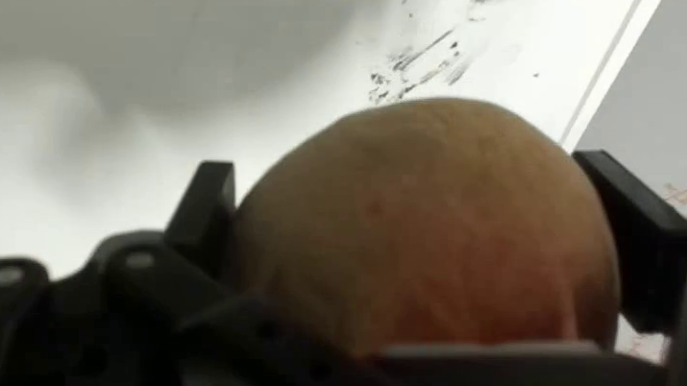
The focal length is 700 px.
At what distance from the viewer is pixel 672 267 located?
5.23 inches

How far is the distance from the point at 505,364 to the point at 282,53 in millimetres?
131

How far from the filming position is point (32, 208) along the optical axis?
0.210 meters

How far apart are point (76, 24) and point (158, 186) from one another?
0.084 m

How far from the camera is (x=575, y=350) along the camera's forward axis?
3.85 inches

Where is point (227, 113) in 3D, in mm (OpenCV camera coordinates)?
(-36, -24, 214)

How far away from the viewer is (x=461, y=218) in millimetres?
122

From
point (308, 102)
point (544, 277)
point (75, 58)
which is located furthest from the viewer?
point (308, 102)

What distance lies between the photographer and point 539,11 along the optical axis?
9.86 inches

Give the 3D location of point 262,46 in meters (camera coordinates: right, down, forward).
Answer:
(-0.023, -0.041, 0.195)

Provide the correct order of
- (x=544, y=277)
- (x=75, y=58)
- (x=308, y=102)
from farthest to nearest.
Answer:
(x=308, y=102) > (x=75, y=58) > (x=544, y=277)

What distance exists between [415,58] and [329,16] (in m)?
0.050

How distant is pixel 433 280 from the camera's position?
117 millimetres

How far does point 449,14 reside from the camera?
22.6 centimetres

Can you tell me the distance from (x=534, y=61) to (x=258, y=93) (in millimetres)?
125

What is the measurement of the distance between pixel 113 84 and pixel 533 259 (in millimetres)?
115

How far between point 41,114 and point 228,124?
0.060 m

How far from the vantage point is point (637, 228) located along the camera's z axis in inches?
5.54

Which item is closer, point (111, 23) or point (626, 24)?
point (111, 23)

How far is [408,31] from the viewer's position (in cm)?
22.2

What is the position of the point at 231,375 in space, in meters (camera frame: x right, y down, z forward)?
(-0.014, 0.022, 0.085)

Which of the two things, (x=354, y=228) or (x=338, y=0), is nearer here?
(x=354, y=228)
